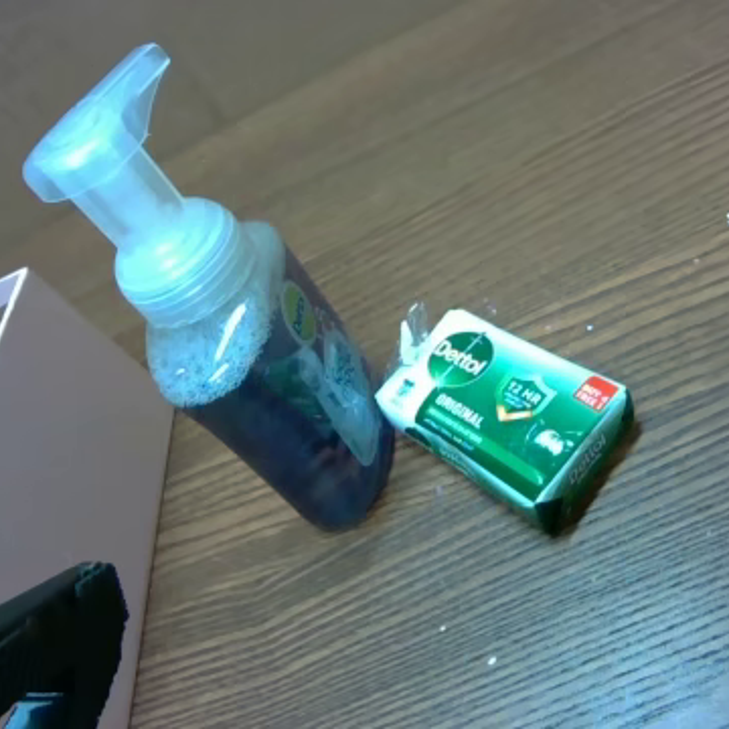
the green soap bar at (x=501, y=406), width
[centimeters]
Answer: It's about 5.4 centimeters across.
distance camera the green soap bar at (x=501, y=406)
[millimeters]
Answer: 239 millimeters from the camera.
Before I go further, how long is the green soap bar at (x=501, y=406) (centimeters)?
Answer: Somewhere around 8.6 centimeters.
